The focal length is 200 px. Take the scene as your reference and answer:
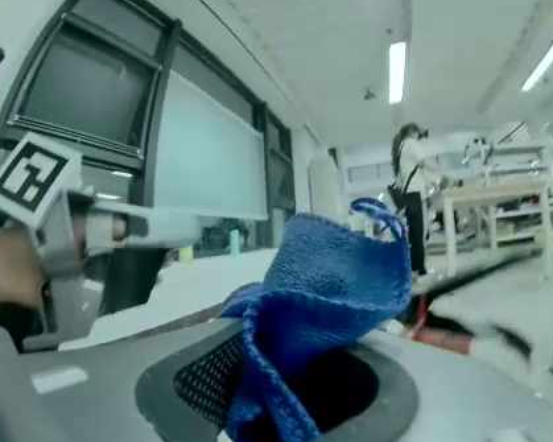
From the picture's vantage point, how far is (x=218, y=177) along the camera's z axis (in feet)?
6.128

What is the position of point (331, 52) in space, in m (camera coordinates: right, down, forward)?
(0.676, -2.118, 2.021)

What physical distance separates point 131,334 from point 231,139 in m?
1.953

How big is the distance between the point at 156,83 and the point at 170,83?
10.85 inches

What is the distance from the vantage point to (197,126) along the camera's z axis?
165.9 cm

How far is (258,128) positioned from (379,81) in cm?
198.2

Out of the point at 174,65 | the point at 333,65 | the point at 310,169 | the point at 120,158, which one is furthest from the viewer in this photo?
the point at 310,169

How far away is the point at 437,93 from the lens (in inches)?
95.76

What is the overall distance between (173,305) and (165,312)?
2.23 inches

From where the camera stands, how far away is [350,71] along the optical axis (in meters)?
2.335

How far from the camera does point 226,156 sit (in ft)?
6.512

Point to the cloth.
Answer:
(317, 298)

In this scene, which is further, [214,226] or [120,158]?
[214,226]

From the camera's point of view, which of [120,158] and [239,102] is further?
[239,102]

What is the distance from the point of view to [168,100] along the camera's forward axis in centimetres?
137.4

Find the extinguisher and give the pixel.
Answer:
(446, 335)

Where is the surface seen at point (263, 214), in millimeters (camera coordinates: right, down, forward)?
(-167, -84, 2509)

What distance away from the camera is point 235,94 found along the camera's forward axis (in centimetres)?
230.3

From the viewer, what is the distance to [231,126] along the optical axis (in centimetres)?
208.6
